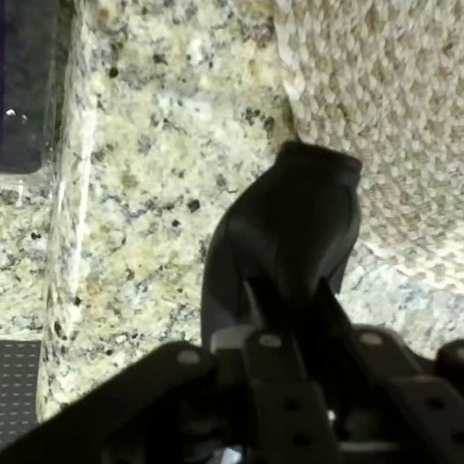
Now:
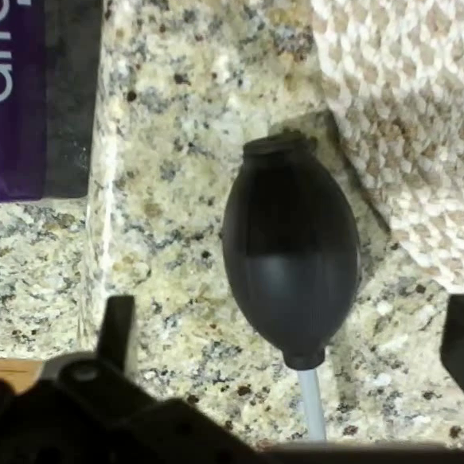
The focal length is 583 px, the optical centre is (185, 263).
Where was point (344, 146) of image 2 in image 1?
[297, 125]
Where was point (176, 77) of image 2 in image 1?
[155, 57]
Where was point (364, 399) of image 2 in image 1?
hidden
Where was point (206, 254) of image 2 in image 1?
[176, 222]
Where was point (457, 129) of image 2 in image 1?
[386, 114]
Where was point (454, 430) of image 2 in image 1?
hidden
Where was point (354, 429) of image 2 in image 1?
hidden
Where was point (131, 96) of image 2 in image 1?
[113, 73]
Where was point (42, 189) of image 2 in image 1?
out of view
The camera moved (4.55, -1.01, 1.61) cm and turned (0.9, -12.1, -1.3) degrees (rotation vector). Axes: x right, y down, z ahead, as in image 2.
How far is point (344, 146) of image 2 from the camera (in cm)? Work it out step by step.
Match in image 1: (297, 125)
Lens distortion: small
Corrected for the turn = (297, 125) rotated by (-0.9, 12.1, 1.3) degrees = (435, 130)
Shift in x = 435 − 344 = 91 px
Pixels from centre = 435 − 185 = 250 px
Depth = (focal length × move right − pixels from centre × move ahead) / shift = (583 × 4.55 − 250 × 1.61) / 91 = (2652.65 − 402.5) / 91 = 2250.15 / 91 = 24.7 cm
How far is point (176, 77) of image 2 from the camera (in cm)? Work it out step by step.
Match in image 1: (155, 57)
Lens distortion: small
Corrected for the turn = (155, 57) rotated by (-0.9, 12.1, 1.3) degrees = (283, 66)
Shift in x = 283 − 176 = 107 px
Pixels from centre = 283 − 185 = 98 px
Depth = (focal length × move right − pixels from centre × move ahead) / shift = (583 × 4.55 − 98 × 1.61) / 107 = (2652.65 − 157.78) / 107 = 2494.87 / 107 = 23.3 cm
